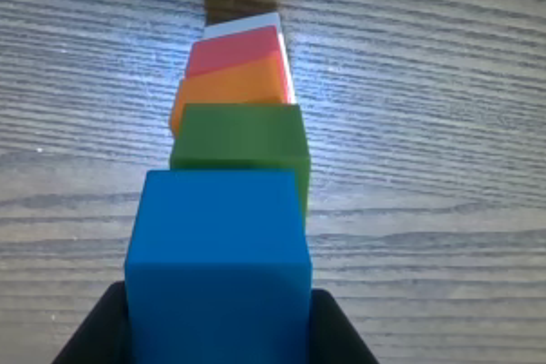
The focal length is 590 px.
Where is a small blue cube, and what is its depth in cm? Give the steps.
Location: (216, 256)
Endpoints: (125, 282), (310, 282)
Apparent size = 310 - 125 = 185 px
True size ≈ 2.5 cm
Distance = focal length · true size / apparent size = 590 · 2.5 / 185 = 8.0 cm
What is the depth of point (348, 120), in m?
0.214
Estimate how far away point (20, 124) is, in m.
0.219
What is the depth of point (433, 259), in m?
0.239
